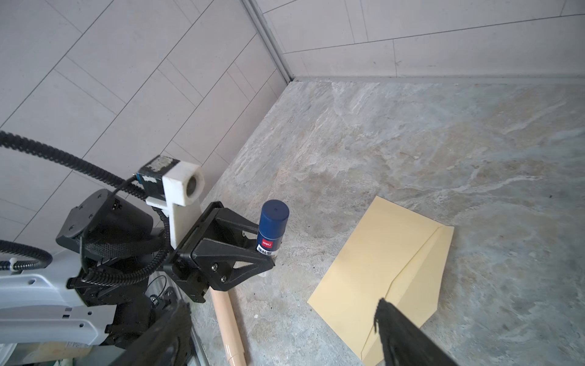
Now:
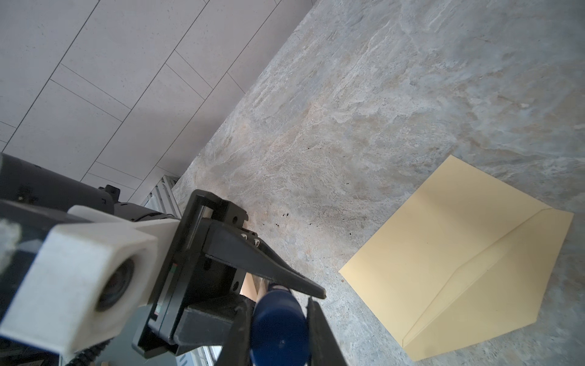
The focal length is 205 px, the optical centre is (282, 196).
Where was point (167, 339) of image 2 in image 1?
moved
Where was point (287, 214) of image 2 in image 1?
hidden
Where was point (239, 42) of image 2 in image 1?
[223, 128]
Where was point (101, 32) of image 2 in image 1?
[116, 134]
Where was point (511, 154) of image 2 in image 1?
[413, 190]
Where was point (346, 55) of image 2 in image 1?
[301, 132]
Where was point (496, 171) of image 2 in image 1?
[406, 204]
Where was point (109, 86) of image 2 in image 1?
[118, 171]
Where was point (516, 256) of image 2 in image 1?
[428, 264]
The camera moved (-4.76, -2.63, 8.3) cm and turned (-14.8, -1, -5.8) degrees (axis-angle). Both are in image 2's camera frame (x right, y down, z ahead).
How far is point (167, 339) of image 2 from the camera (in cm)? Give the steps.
Match in image 1: it moved, so can't triangulate
Depth ≈ 11.7 cm
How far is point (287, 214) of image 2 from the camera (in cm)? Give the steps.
Match in image 1: hidden, so can't triangulate
Depth ≈ 38.7 cm
